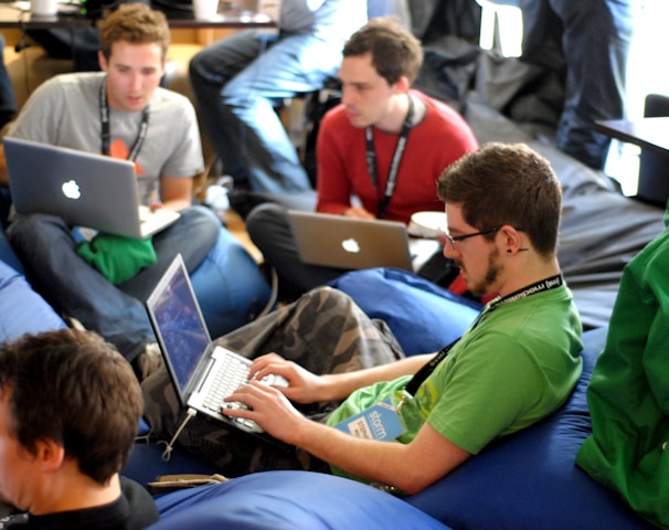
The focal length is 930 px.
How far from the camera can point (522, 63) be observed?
4.51 metres

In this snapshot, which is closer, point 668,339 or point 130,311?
point 668,339

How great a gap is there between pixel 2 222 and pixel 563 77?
2.66 meters

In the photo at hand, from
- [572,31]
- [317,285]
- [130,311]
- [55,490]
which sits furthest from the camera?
[572,31]

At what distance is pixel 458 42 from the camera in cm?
489

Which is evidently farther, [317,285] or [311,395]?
[317,285]

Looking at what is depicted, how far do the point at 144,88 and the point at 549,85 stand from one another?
222 cm

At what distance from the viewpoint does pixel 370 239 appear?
2887mm

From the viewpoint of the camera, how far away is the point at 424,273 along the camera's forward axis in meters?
3.02

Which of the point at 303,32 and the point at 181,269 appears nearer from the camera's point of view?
the point at 181,269

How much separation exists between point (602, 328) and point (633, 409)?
64cm

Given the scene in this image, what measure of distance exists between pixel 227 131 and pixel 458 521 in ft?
10.2

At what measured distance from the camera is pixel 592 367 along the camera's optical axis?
190 cm

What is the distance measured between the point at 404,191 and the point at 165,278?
132cm

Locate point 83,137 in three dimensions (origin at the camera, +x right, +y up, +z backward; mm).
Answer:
(-823, 418, -3059)

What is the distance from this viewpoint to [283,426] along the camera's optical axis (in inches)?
72.4

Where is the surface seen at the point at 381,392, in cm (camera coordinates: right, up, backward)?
(10, -28, -203)

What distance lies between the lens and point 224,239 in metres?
3.25

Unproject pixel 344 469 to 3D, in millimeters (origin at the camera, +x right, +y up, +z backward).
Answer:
(20, -384, -1753)

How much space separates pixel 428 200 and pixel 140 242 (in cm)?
96

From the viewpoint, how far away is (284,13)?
14.1ft

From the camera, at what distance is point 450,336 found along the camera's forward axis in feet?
7.93

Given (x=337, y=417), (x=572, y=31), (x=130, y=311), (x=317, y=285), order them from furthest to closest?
1. (x=572, y=31)
2. (x=317, y=285)
3. (x=130, y=311)
4. (x=337, y=417)
